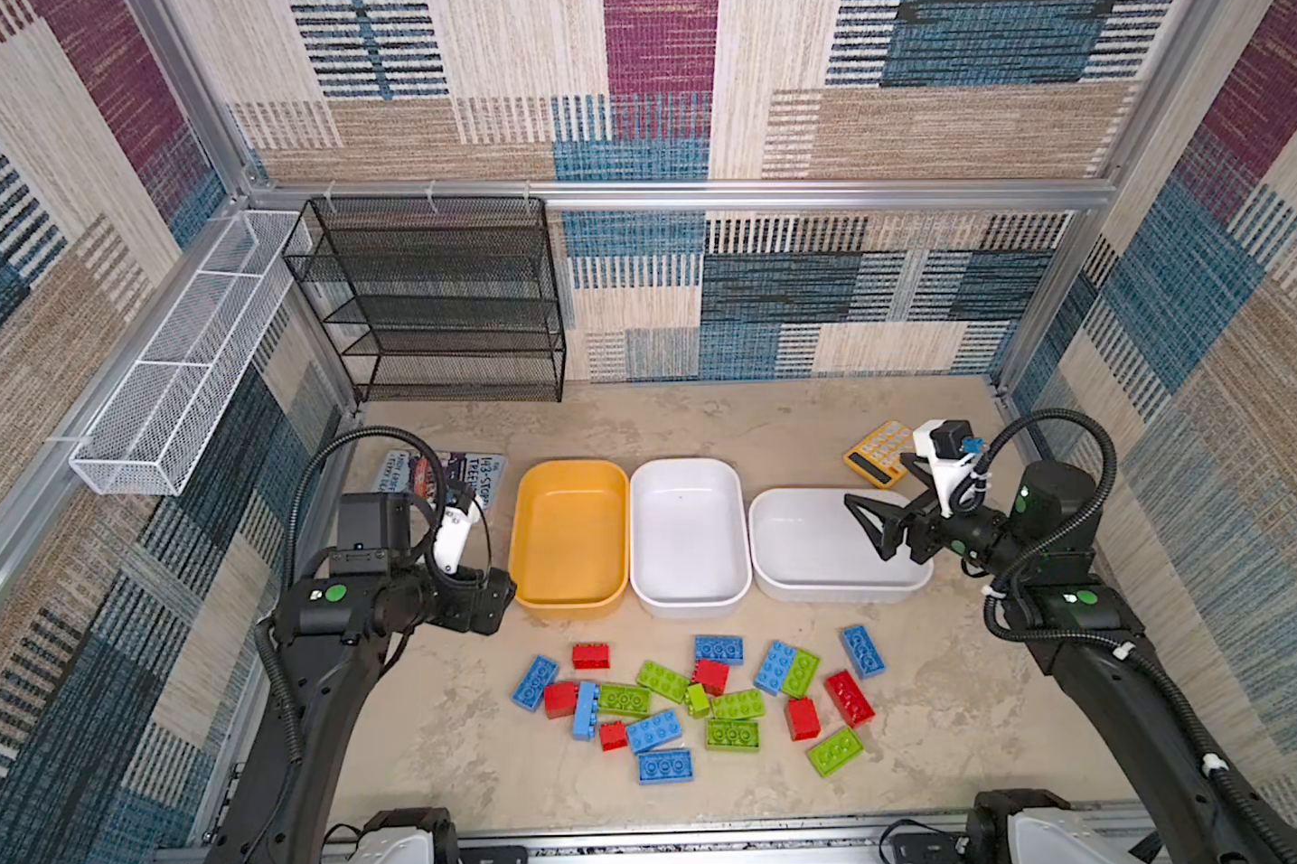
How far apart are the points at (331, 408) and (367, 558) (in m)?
0.738
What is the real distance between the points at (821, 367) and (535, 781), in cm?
84.3
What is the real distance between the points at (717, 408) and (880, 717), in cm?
56.2
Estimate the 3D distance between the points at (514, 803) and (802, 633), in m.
0.420
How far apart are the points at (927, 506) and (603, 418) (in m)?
0.634
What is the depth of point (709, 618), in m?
0.947
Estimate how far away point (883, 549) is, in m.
0.713
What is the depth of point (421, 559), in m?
0.670
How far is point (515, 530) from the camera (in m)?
0.962
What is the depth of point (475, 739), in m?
0.843
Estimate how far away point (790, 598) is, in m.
0.950
